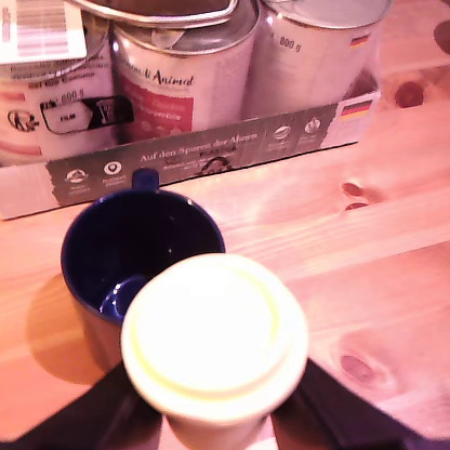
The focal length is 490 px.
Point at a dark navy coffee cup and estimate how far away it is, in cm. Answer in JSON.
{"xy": [141, 228], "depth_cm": 28.7}
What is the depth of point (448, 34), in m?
0.521
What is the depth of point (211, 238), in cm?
26.1
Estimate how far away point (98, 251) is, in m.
0.283
